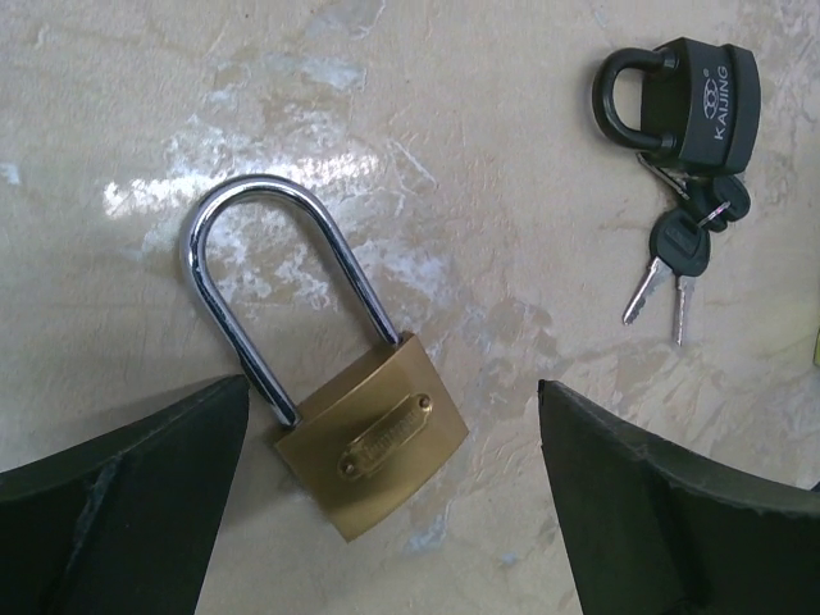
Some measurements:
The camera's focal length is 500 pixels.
Cropping in from just one edge, from which edge, top or bottom, would the key blade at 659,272 survive longer than the black padlock at 701,89? top
Which way, left or right in the camera view, would the brass padlock at 365,441 need to slide to close the horizontal gap with the key blade? right
Numbering the items starting from the image's right edge, which gets number 1, the key blade or the brass padlock at 365,441? the key blade
Does the left half of the photo contain less or more of the black padlock at 701,89 than the right half? less
Lowering the maximum range of a depth filter until one of the key blade or the brass padlock at 365,441 is dropped, which goes first? the key blade
Sorting items by how far they are from the camera, closest first, does the brass padlock at 365,441 come after the key blade? no
